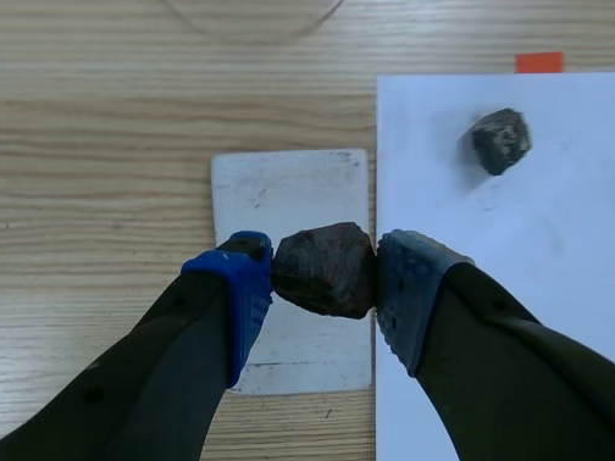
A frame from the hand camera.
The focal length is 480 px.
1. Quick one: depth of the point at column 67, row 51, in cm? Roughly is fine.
19cm
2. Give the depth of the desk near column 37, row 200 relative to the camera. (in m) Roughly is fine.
0.20m
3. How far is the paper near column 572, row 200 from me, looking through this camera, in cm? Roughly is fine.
21cm
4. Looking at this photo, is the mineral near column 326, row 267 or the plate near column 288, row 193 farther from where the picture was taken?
the plate
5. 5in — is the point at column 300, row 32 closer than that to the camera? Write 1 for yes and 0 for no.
0
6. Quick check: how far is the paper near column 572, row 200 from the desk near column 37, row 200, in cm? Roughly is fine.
23cm
